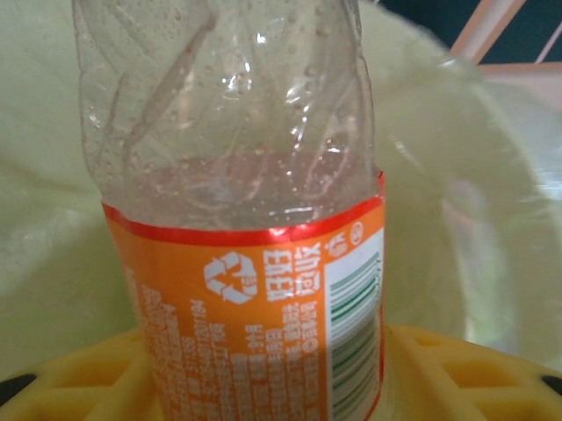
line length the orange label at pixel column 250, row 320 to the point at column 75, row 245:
237 mm.
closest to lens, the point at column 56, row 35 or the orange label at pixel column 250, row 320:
The orange label at pixel column 250, row 320.
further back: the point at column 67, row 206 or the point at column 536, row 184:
The point at column 67, row 206.
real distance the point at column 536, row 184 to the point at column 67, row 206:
255 mm.
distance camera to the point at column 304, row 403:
59 mm.
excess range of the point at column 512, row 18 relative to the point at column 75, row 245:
88 mm.
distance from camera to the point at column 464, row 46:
358 mm.
